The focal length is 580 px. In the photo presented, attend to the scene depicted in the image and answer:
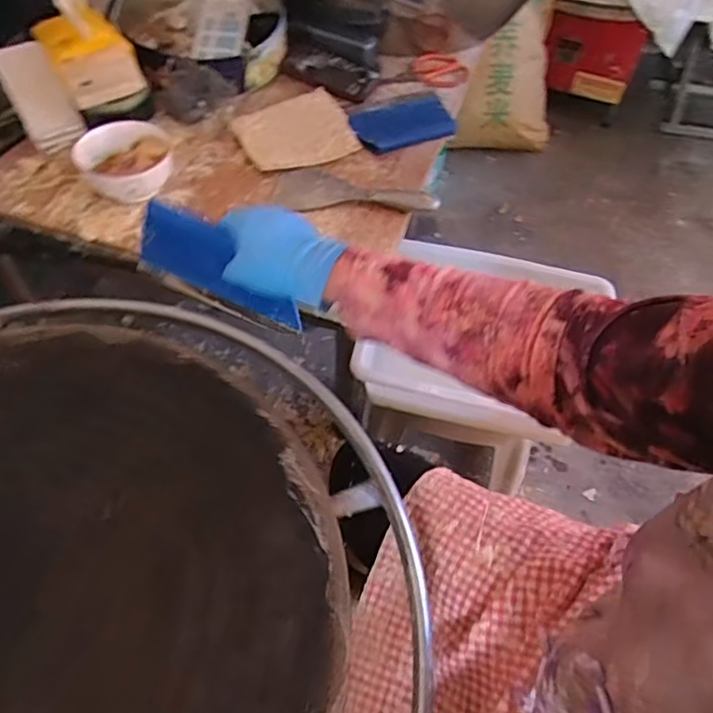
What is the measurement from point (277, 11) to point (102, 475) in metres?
0.864

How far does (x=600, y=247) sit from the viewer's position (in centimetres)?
155.7

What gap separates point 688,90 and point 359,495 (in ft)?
6.465

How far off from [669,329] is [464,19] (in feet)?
3.005

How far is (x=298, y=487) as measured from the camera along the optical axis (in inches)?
20.53

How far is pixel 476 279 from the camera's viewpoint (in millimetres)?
427

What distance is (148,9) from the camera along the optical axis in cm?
107.6

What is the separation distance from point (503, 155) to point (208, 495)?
5.282 feet

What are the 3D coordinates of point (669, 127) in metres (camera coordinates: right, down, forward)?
(0.981, -0.717, 1.814)

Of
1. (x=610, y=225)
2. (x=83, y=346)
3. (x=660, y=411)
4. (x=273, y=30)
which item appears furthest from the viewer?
(x=610, y=225)

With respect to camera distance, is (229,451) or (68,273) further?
(68,273)

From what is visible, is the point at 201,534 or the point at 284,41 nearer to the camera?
the point at 201,534

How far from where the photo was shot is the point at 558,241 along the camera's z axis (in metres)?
1.588

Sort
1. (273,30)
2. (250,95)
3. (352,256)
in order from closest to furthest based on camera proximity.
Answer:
(352,256) → (250,95) → (273,30)

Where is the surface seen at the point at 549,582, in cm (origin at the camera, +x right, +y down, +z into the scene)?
(16.9, 19.7, 50.6)

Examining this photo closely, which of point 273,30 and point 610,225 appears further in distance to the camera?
point 610,225

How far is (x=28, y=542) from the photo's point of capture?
47.8 cm

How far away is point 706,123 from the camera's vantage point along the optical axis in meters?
1.802

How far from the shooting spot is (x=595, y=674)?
24.1 centimetres

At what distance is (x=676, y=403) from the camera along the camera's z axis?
28.9 cm

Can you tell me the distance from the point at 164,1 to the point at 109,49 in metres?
0.369

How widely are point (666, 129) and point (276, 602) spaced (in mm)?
1927

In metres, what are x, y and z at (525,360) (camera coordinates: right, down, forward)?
(0.118, 0.003, 0.404)
